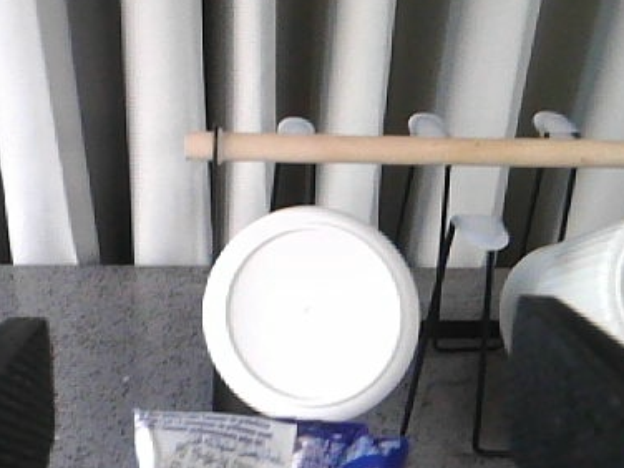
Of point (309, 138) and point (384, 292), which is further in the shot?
point (309, 138)

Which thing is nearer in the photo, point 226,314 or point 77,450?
point 226,314

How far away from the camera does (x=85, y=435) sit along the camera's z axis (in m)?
0.456

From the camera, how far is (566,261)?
1.207 ft

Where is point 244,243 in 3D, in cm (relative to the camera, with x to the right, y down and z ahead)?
(-2.8, 0.4, 33.5)

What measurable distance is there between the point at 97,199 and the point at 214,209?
8.5 centimetres

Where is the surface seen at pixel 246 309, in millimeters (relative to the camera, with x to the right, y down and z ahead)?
(-26, 30, 329)

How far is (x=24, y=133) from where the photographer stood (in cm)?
51.0

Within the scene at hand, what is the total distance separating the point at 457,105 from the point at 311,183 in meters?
0.110

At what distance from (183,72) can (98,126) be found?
0.086 m

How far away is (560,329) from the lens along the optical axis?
0.100 metres

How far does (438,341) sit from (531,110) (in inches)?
6.97

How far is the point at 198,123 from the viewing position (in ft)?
1.687

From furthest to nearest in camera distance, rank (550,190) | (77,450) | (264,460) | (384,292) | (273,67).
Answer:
(550,190)
(273,67)
(77,450)
(384,292)
(264,460)

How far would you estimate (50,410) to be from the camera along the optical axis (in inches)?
4.28

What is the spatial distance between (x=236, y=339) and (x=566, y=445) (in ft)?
0.778

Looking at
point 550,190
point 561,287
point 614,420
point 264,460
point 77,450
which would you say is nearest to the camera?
point 614,420

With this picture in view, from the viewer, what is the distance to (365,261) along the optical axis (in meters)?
0.330

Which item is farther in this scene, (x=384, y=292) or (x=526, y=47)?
(x=526, y=47)

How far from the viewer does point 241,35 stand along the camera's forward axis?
47.5cm

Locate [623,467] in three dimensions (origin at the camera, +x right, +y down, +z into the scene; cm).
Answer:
(3.1, 2.3, 8.5)

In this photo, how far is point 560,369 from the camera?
0.099 metres

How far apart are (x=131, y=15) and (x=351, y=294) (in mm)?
244
